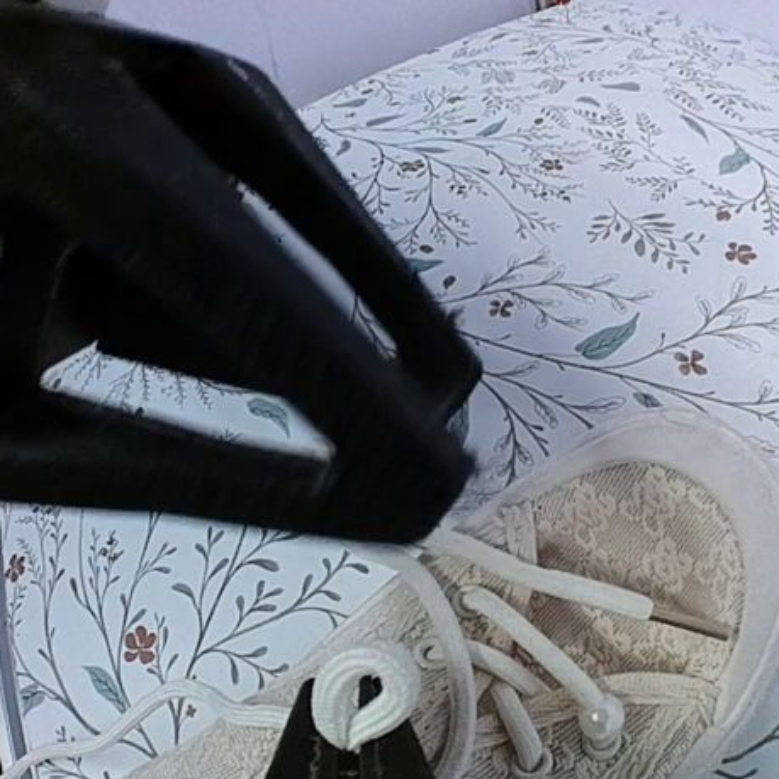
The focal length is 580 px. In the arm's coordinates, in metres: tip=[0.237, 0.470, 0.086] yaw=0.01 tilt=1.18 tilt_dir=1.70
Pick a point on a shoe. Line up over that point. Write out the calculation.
Shoe: pixel (662, 560)
Spot straight below the gripper: (427, 746)
Offset right in the picture ~ 0.069 m
Offset up in the picture ~ 0.028 m
Picture right, in the arm's axes = (cos(yaw), sin(yaw)) = (cos(0.01), sin(0.01)) = (1.000, 0.010)
Picture up, in the arm's axes = (-sin(yaw), cos(yaw)) = (-0.010, 1.000)
Move = offset right * picture right + offset up * picture up = 0.069 * (1.000, 0.010) + 0.028 * (-0.010, 1.000) = (0.069, 0.029) m
Target = tip + move = (0.237, 0.470) + (0.069, 0.029) = (0.306, 0.499) m
Length of the move = sqrt(0.069**2 + 0.029**2) = 0.075 m
Already lined up (within 0.02 m)? 0.075 >= 0.02, so no
